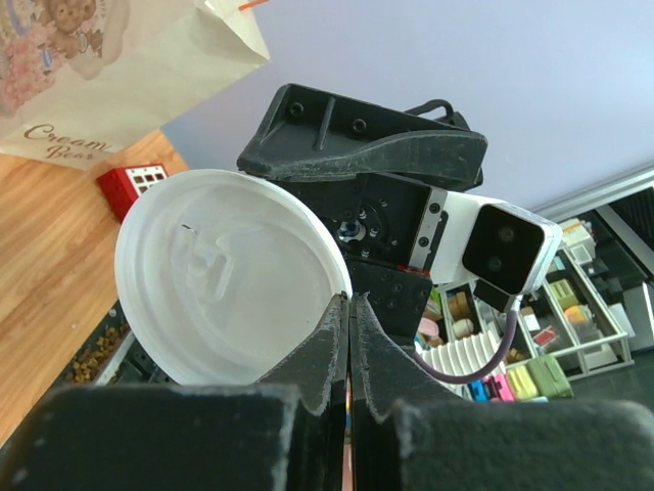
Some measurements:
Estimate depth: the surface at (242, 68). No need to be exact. 45 cm.
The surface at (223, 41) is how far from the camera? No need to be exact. 41 cm.
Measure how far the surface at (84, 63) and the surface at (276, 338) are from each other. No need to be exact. 37 cm.
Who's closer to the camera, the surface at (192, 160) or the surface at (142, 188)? The surface at (142, 188).
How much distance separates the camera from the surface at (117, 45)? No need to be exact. 39 cm.
